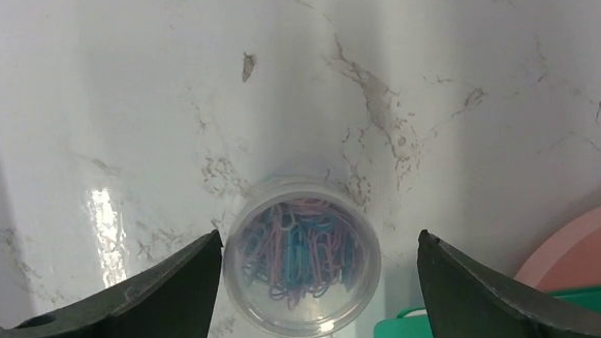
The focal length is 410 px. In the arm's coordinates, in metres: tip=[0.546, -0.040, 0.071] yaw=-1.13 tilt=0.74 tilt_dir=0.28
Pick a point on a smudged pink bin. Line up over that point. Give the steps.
Smudged pink bin: pixel (592, 252)
Spot straight below the gripper: (310, 228)
Error right in the image ≈ 0.135 m
Error up in the image ≈ -0.017 m
Image right, in the arm's axes = (cos(yaw), sin(yaw)) = (cos(-1.13), sin(-1.13)) = (0.427, -0.904)
Image up, in the arm's axes = (-sin(yaw), cos(yaw)) = (0.904, 0.427)
Move = error right × image right + error up × image up = 0.135 × (0.427, -0.904) + (-0.017) × (0.904, 0.427) = (0.042, -0.129) m
Goal = tip + move = (0.546, -0.040) + (0.042, -0.129) = (0.588, -0.169) m
Distance to move = √(0.042² + (-0.129)²) = 0.136 m
Already lined up (within 0.02 m)? 0.136 ≥ 0.02, so no
